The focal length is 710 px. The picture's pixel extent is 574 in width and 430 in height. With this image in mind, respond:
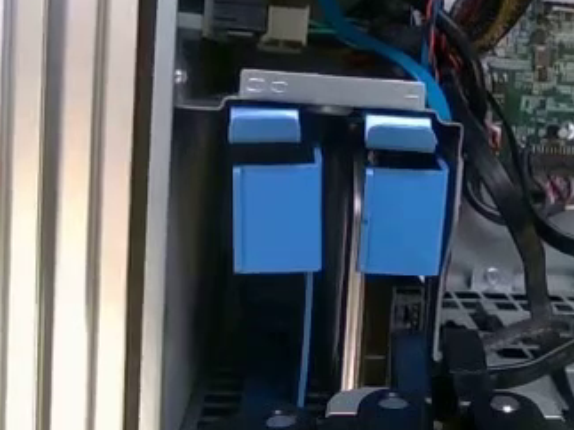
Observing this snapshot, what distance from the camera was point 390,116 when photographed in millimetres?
166

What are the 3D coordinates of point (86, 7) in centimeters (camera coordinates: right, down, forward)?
(-8.8, -9.1, 31.4)

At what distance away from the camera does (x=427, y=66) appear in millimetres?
212

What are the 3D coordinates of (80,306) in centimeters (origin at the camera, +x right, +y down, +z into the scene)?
(-9.3, 4.1, 34.1)

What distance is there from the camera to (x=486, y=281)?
32.3 cm

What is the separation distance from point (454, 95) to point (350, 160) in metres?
0.061

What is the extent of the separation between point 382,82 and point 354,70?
2.30 inches

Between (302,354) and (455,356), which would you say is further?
(302,354)

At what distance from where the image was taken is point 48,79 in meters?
0.320

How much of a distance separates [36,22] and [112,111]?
5.0 cm

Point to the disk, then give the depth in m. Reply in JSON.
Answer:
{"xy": [402, 214], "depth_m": 0.169}

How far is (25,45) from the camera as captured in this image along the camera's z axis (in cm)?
31.7

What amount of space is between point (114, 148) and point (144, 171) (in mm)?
176

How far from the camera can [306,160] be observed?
0.554 ft

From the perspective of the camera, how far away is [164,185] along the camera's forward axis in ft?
0.520

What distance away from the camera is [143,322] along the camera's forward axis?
0.540 feet

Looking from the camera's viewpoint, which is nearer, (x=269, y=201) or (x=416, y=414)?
(x=416, y=414)

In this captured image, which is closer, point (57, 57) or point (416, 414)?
point (416, 414)
